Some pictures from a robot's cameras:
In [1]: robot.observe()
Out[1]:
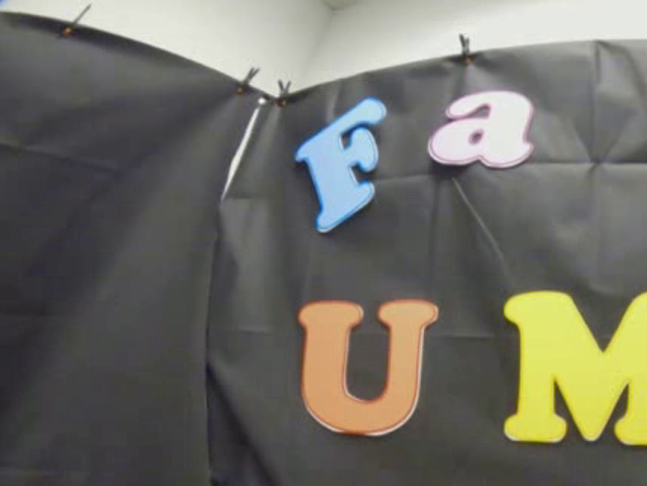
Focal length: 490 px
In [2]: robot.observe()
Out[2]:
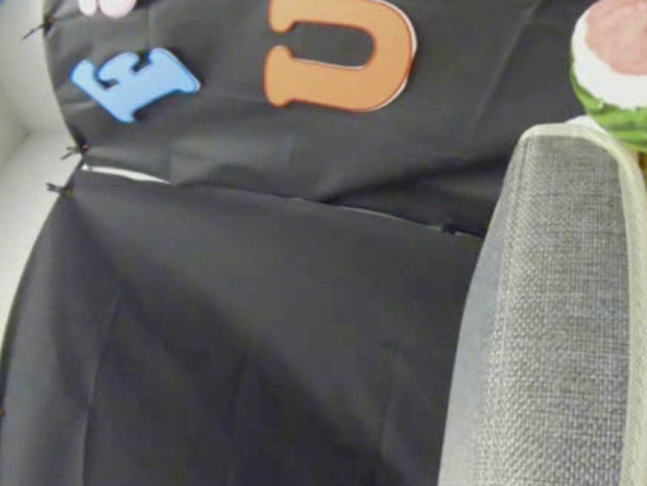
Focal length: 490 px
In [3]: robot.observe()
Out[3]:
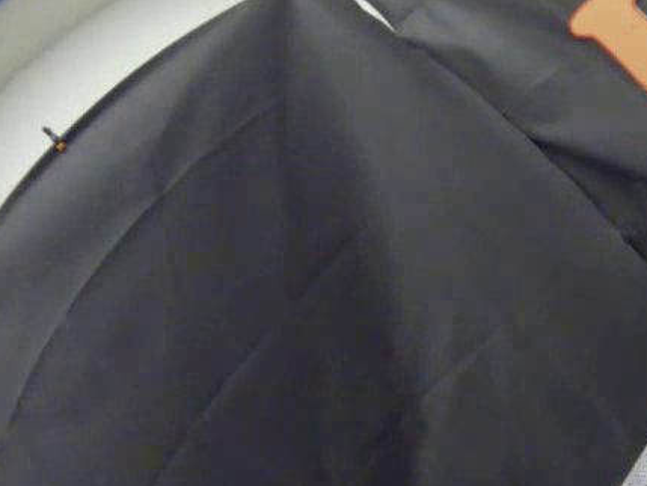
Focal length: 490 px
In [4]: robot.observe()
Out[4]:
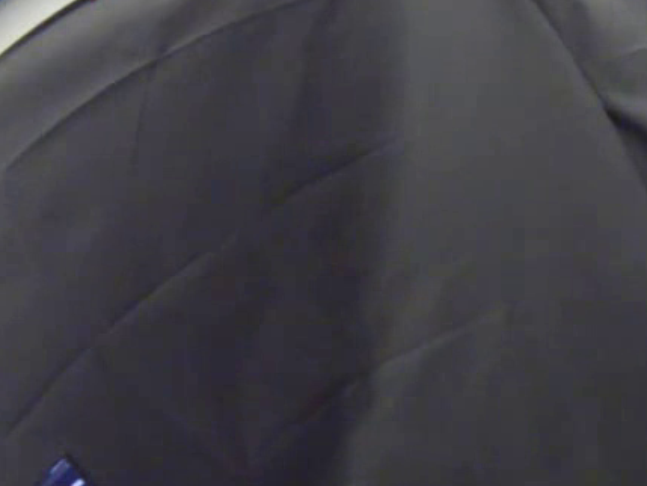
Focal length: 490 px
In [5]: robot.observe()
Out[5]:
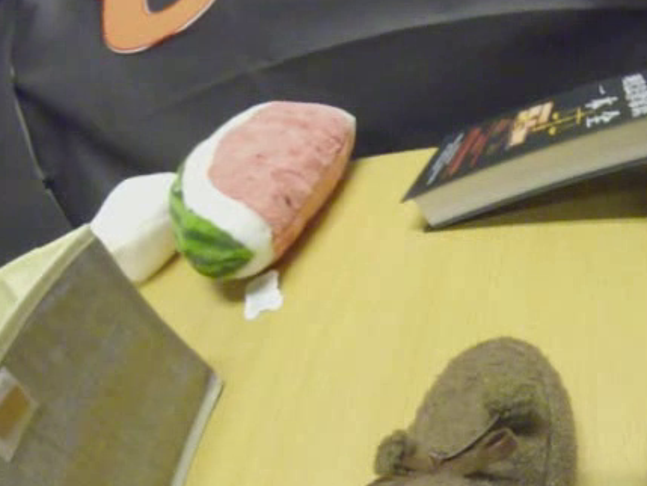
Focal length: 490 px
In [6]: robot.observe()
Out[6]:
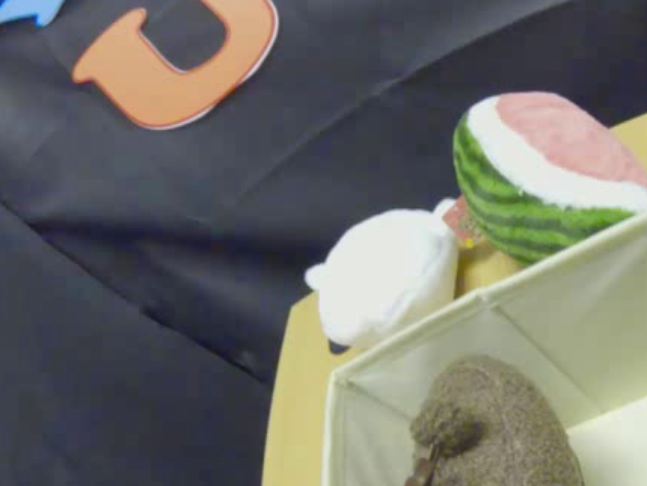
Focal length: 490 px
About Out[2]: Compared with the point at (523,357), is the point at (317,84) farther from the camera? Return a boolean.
True
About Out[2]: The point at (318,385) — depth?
It's roughly 104.9 centimetres from the lens.
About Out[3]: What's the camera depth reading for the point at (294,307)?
99.4 centimetres.
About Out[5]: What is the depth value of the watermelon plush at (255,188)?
Looks like 45.4 centimetres.
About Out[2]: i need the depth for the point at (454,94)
I'd estimate 81.1 centimetres.
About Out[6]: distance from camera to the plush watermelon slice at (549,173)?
That's 32.6 centimetres.
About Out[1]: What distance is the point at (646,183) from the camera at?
It's 75.8 centimetres away.
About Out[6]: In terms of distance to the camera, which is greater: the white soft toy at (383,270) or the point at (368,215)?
Looks like the point at (368,215).
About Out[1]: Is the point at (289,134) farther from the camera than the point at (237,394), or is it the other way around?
The point at (289,134) is the farther one.
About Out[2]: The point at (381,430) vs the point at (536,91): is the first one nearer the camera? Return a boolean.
False
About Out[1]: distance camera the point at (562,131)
That's 90.7 centimetres.
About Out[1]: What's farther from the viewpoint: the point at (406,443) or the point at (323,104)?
The point at (323,104) is more distant.
